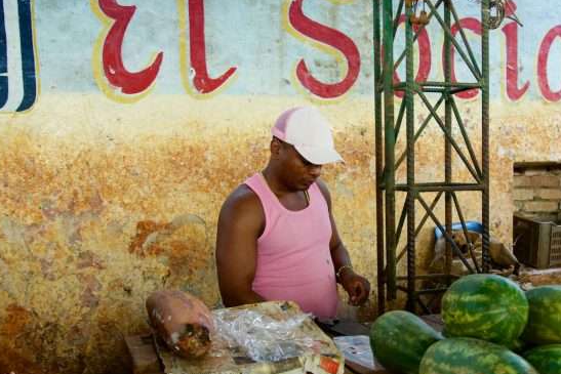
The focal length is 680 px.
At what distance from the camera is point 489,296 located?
185 centimetres

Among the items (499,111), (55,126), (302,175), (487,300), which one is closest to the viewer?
(487,300)

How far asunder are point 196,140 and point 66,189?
104cm

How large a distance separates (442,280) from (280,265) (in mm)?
2478

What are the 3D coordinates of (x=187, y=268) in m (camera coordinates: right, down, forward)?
(-0.74, 0.67, 5.64)

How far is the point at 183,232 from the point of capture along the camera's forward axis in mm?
5624

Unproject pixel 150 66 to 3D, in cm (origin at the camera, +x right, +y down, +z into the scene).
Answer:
(-99, -93, 553)

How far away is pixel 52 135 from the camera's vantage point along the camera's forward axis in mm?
5347

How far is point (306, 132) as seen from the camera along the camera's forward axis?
3.38m

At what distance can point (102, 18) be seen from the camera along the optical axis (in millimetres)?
5443

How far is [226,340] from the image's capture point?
223 centimetres

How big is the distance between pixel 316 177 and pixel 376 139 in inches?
82.3

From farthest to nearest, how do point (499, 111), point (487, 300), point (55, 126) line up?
1. point (499, 111)
2. point (55, 126)
3. point (487, 300)

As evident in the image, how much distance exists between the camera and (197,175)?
564 centimetres

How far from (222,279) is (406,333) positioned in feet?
5.19

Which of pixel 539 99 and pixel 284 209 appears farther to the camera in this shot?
pixel 539 99

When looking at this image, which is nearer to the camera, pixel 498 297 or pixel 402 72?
pixel 498 297

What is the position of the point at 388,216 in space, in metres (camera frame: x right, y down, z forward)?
(0.85, 0.23, 5.32)

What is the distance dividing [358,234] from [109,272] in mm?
2098

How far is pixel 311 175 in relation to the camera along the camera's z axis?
3483mm

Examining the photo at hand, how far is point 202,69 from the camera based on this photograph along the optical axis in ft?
18.5

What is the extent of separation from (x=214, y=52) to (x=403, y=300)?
104 inches

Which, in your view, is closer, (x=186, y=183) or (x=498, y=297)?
(x=498, y=297)
